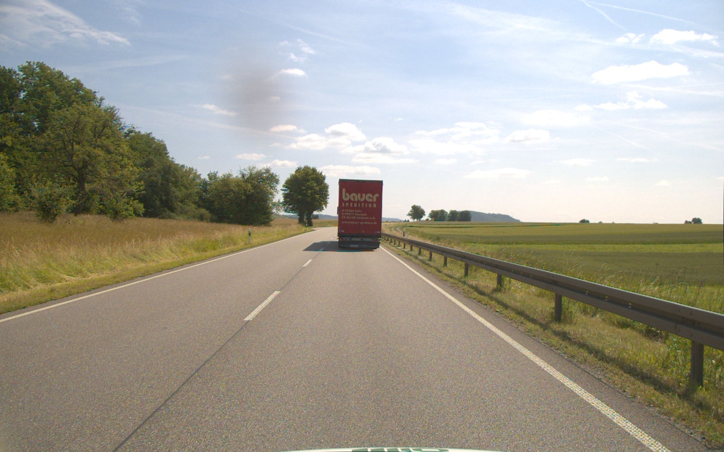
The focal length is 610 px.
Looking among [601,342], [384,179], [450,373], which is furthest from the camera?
[384,179]

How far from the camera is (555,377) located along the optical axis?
6289 millimetres

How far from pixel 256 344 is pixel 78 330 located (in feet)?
9.36

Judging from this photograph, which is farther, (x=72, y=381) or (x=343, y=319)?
(x=343, y=319)

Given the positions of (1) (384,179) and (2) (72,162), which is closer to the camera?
(1) (384,179)

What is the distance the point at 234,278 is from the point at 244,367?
10419 millimetres

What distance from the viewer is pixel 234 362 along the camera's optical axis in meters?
6.62

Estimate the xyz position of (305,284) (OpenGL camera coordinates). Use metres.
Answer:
(-1.53, -1.47, -15.02)

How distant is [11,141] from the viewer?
6963 cm

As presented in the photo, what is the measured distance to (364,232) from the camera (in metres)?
34.6

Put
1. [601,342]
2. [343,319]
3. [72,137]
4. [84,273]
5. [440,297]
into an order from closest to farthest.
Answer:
[601,342] < [343,319] < [440,297] < [84,273] < [72,137]

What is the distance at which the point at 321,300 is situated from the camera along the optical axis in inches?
477

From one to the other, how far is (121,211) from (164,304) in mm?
41104

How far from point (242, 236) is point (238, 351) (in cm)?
3885

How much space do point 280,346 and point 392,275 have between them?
10757 millimetres

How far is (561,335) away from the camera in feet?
27.9

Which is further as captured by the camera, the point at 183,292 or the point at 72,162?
the point at 72,162

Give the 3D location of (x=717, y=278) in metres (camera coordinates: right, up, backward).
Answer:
(21.29, -3.24, -37.04)

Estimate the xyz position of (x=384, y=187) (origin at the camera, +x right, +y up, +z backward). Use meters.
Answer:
(0.95, 1.87, -34.42)

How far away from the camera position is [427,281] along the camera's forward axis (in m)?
16.5

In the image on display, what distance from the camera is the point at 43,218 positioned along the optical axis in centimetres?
4094

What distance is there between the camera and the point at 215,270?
63.4 ft

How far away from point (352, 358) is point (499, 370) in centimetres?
165
